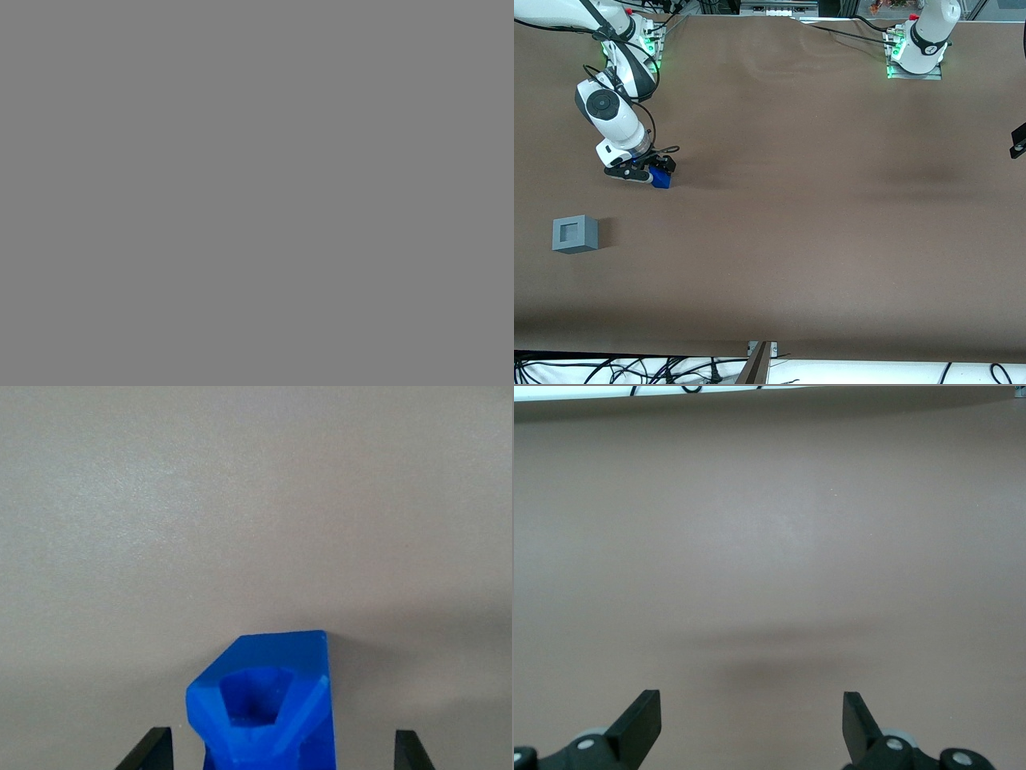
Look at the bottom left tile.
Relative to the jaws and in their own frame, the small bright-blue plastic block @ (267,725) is 0.00 meters left, 0.02 meters up and 0.03 meters back.
